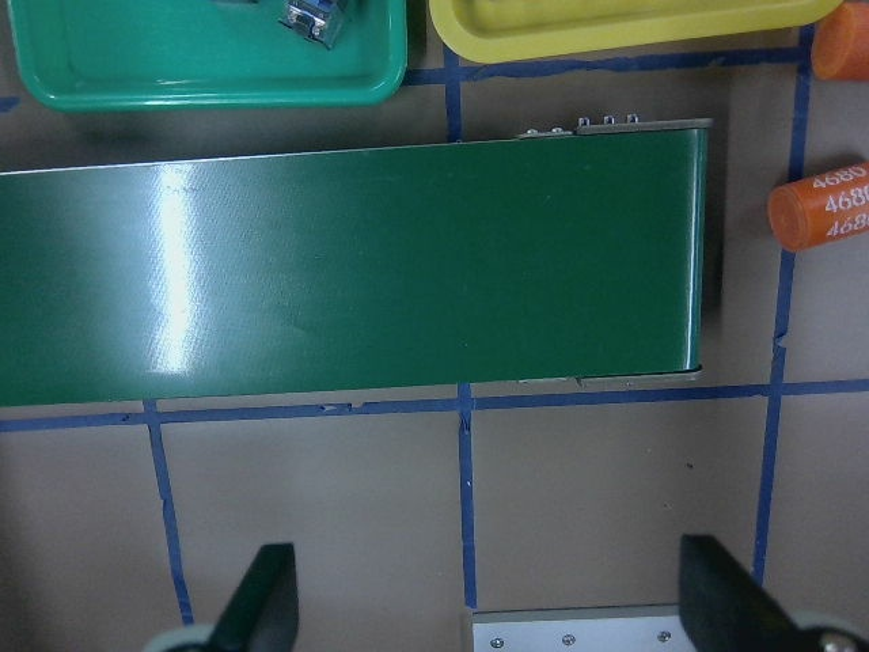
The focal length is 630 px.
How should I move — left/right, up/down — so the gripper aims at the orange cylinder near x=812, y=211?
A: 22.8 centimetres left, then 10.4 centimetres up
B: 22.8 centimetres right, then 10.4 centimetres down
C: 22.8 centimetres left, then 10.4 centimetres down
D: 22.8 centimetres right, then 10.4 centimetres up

D

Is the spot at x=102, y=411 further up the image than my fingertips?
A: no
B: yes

B

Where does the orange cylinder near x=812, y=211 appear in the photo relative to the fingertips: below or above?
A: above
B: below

A

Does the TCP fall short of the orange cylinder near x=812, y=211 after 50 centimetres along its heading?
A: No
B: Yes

A

